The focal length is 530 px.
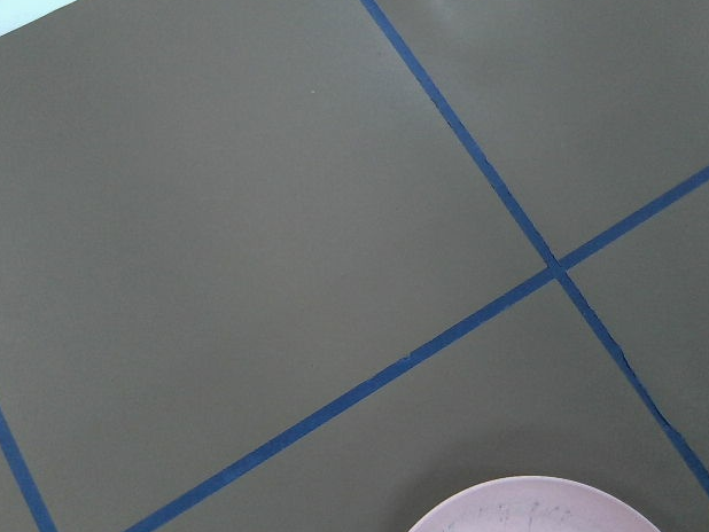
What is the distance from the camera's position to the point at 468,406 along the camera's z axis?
1.243ft

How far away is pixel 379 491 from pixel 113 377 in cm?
20.3

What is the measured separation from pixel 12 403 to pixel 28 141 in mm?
199

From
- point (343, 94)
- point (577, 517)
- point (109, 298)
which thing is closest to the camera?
point (577, 517)

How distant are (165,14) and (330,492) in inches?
15.82

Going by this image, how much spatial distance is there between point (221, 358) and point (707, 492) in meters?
0.355

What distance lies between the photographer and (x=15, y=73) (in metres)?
0.433

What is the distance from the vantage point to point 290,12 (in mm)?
453

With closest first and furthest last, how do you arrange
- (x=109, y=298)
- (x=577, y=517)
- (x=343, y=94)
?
1. (x=577, y=517)
2. (x=109, y=298)
3. (x=343, y=94)

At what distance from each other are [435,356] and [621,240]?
17.2 cm

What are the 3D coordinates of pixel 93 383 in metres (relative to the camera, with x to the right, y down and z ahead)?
(-0.184, 0.083, 0.377)

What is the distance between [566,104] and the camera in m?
0.437

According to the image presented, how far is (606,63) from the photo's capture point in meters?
0.448

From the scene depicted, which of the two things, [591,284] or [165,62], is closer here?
[591,284]

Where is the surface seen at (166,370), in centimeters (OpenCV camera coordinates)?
(-13.3, 7.5, 38.0)

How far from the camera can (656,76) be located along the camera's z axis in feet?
1.463

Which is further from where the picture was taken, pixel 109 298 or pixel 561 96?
pixel 561 96

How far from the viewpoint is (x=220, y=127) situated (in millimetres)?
426

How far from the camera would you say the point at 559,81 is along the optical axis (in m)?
0.443

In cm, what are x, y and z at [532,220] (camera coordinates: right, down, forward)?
(13.8, -3.5, 41.3)

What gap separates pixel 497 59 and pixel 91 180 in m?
0.341

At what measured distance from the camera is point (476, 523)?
35.4 centimetres
